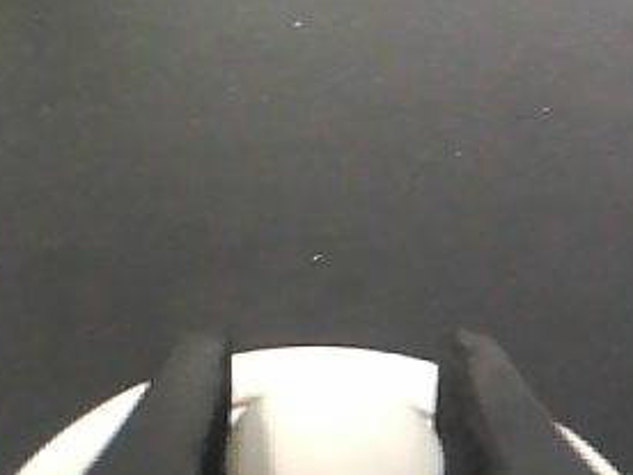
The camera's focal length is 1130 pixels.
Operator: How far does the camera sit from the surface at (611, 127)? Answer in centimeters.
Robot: The surface at (611, 127) sits about 44.0 centimeters away.
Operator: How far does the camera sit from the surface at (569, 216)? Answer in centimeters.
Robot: The surface at (569, 216) sits about 38.5 centimeters away.
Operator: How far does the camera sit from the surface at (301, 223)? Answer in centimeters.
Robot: The surface at (301, 223) sits about 37.2 centimeters away.
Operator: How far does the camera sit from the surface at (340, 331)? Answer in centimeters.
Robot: The surface at (340, 331) sits about 32.8 centimeters away.
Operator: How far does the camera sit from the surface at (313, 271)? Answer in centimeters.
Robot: The surface at (313, 271) sits about 35.0 centimeters away.
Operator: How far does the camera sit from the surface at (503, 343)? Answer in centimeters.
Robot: The surface at (503, 343) sits about 33.0 centimeters away.
